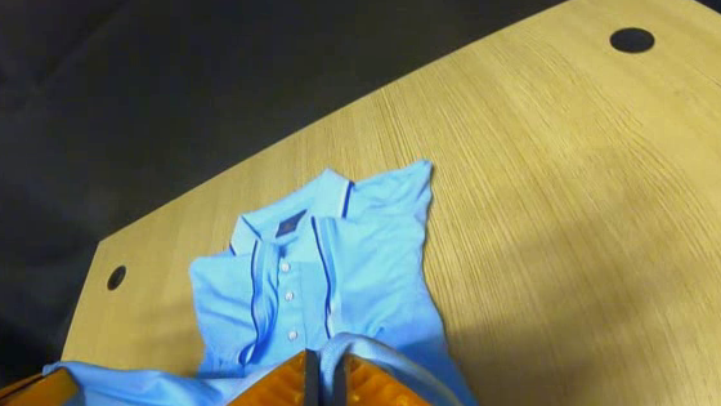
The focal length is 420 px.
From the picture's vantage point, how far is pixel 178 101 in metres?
0.468

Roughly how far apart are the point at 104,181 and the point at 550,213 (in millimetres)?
614

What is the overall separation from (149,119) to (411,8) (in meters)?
0.366

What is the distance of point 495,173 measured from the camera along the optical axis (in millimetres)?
356

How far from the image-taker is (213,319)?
14.53 inches

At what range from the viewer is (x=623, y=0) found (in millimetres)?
390

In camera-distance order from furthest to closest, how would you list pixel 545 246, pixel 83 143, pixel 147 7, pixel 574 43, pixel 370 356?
pixel 83 143, pixel 574 43, pixel 147 7, pixel 545 246, pixel 370 356

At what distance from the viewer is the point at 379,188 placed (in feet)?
1.311

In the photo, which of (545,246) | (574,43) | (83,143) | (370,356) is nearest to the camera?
(370,356)

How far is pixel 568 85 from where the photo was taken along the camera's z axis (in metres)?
0.370

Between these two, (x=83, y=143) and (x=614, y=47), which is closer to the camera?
(x=614, y=47)

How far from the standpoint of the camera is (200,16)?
1.216ft

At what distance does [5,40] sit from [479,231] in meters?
0.557

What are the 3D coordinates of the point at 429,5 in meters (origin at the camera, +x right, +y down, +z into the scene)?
(0.084, -0.251, 0.418)

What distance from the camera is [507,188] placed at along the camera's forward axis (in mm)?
338

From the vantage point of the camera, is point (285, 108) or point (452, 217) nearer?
point (452, 217)

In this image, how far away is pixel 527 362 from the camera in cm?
24.1

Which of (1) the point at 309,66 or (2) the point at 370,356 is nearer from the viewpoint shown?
(2) the point at 370,356

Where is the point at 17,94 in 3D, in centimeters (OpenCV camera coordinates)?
(-44.0, -15.4, 38.0)

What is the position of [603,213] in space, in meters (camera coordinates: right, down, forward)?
(0.186, 0.012, 0.277)

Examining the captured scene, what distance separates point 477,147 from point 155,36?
367 millimetres

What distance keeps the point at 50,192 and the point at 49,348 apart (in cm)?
48.2

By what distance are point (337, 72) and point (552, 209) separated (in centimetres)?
32.0
